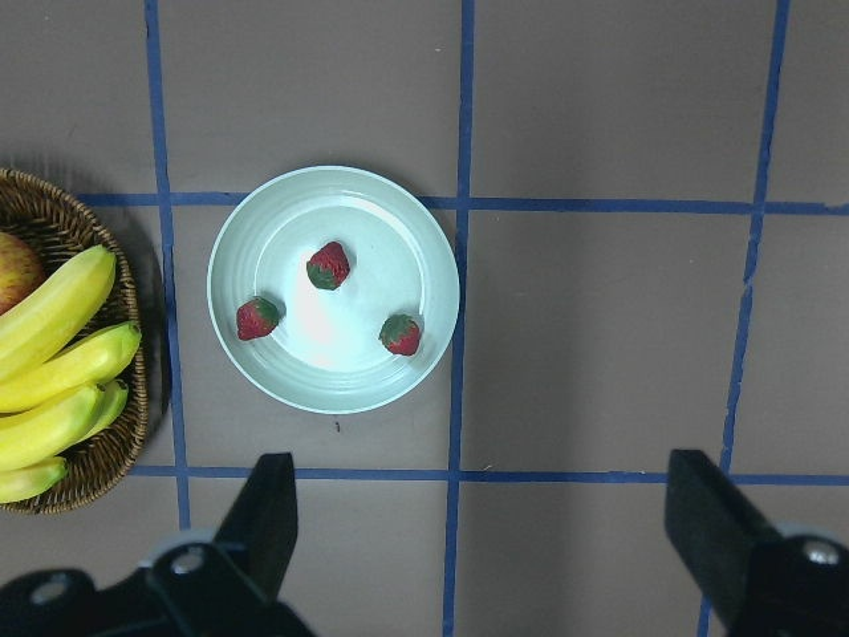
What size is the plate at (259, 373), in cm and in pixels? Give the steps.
True size ≈ 19.6 cm
Edges: (207, 290), (459, 290)
Size in pixels = 459 - 207 = 252 px
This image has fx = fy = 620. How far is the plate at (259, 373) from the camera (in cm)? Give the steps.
Depth = focal length × true size / size in pixels = 620 × 19.6 / 252 = 48.2 cm
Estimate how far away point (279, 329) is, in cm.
50.8
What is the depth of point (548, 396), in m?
0.528
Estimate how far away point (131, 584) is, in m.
0.100
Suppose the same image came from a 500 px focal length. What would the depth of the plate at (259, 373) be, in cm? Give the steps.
Depth = focal length × true size / size in pixels = 500 × 19.6 / 252 = 38.9 cm
